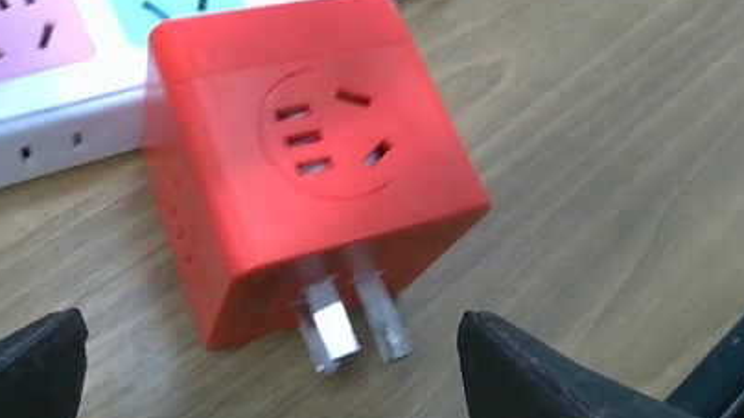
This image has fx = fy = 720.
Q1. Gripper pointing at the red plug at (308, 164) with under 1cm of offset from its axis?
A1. nope

